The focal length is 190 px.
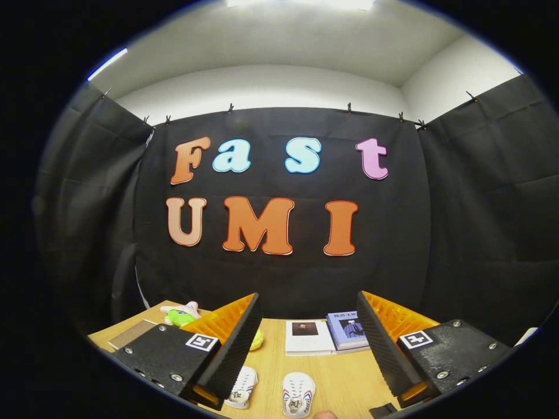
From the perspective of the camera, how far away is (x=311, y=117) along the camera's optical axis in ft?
3.197

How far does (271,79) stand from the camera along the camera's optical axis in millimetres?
1451

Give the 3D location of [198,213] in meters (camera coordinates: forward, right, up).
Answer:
(0.964, -0.438, -0.023)

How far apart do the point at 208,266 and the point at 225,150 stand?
2.363 ft

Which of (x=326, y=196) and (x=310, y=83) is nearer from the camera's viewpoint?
(x=326, y=196)

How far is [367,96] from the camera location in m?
1.410

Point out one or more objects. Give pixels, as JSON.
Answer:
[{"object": "wooden table", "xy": [339, 372]}]

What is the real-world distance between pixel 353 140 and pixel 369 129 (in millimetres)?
155

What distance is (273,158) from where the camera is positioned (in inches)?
37.51

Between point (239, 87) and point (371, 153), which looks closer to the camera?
point (371, 153)

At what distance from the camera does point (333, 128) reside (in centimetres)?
94.7

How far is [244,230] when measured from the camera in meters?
0.911

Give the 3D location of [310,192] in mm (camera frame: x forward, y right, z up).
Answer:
(901, 144, 95)

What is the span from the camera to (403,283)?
30.46 inches

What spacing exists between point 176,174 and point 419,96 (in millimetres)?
2285

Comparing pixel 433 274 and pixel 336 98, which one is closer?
pixel 433 274

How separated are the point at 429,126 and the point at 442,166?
0.376m

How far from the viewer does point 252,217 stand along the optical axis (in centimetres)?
91.5
